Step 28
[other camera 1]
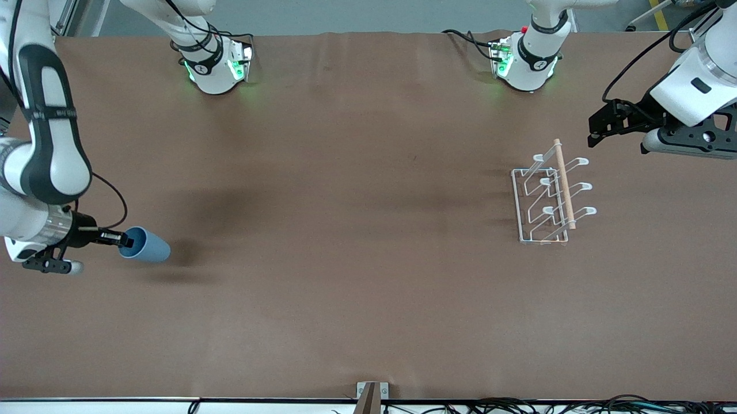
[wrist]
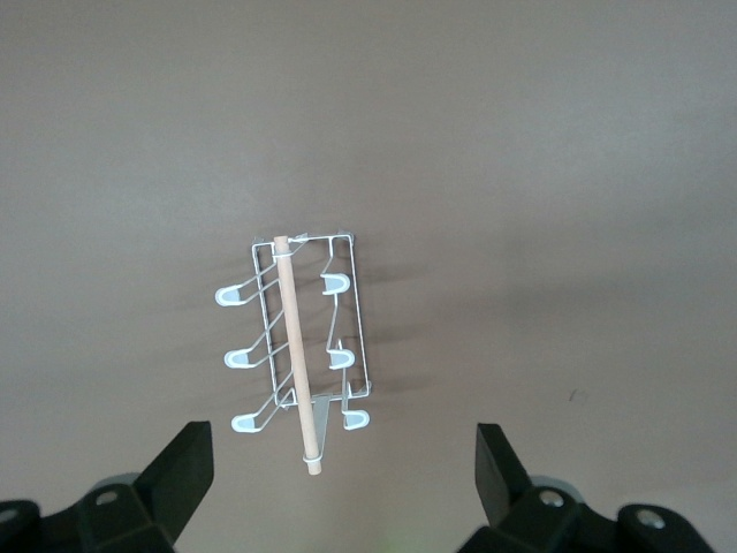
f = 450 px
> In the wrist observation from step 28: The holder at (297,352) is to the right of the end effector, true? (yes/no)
no
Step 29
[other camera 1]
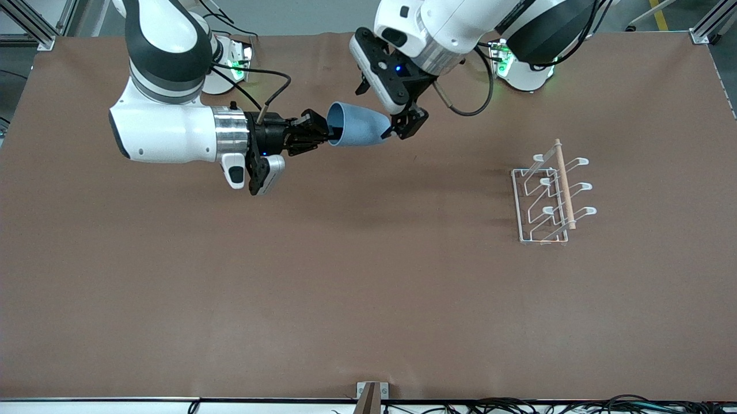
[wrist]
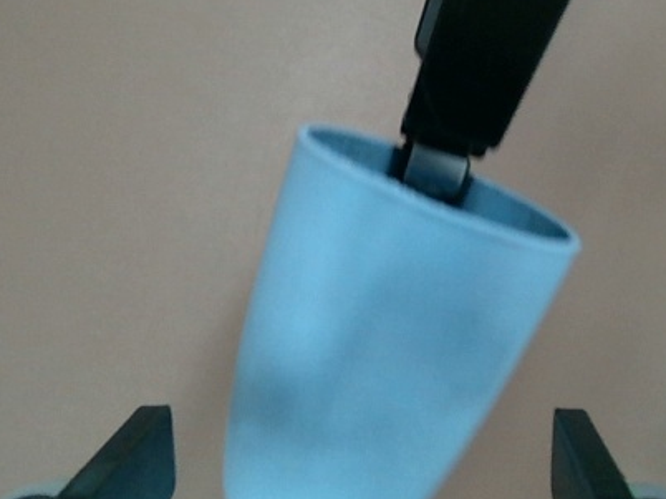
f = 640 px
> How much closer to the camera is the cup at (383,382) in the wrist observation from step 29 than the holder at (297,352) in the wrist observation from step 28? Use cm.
19.0 centimetres
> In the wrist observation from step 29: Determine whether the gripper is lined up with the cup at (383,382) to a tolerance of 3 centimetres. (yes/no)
yes
